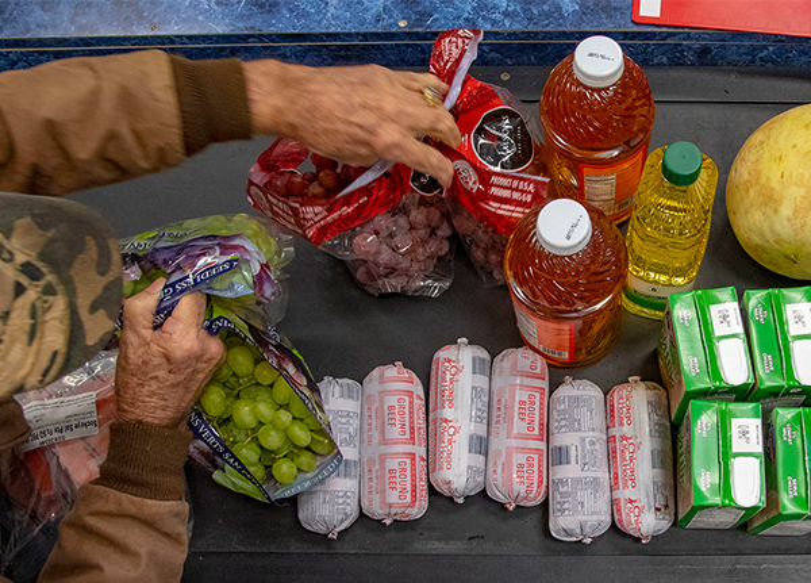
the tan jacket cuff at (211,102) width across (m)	0.072
